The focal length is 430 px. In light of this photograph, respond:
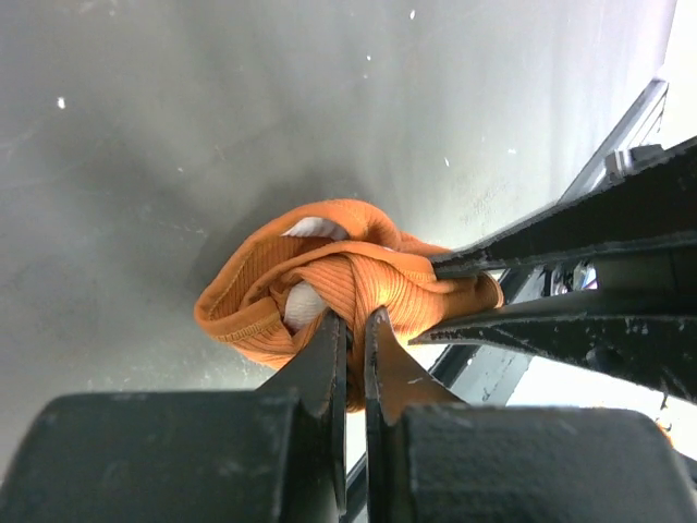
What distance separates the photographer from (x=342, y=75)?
14.7cm

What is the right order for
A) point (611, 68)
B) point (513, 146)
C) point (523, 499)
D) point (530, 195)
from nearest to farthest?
point (523, 499) → point (513, 146) → point (530, 195) → point (611, 68)

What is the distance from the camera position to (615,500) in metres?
0.029

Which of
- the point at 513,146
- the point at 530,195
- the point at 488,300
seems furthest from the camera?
the point at 530,195

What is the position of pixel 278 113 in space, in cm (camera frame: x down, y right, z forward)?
(-4.6, -2.4, 13.2)

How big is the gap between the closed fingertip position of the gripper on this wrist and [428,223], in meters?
0.088

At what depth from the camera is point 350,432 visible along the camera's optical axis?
21.9cm

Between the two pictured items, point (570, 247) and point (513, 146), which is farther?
point (513, 146)

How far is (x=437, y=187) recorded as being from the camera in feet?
0.706

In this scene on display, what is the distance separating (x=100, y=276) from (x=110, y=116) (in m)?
0.039

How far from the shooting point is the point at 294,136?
14.0 centimetres

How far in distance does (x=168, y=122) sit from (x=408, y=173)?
0.366ft

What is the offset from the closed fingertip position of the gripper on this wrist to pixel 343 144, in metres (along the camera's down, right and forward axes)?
(-0.063, -0.005, 0.008)

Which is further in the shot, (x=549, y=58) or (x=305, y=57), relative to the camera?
(x=549, y=58)

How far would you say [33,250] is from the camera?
0.310 feet

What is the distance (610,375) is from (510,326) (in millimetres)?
30

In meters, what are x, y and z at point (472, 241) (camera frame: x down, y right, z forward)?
(-0.013, 0.073, 0.263)

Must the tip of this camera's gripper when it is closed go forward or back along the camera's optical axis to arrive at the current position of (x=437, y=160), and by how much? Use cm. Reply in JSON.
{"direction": "forward", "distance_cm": 5.9}

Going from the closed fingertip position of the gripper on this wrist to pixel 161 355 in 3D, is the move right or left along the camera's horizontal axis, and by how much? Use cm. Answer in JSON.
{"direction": "left", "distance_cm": 5.8}

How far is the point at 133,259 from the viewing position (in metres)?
0.112

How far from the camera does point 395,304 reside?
0.138 meters

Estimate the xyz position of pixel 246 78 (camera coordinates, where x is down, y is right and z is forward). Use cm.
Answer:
(-5.2, -3.1, 12.1)

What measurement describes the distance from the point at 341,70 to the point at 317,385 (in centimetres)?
11.1

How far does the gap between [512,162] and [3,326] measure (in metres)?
0.268

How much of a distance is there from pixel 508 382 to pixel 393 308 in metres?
0.296

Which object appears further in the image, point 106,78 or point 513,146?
point 513,146

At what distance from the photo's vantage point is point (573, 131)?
0.349 m
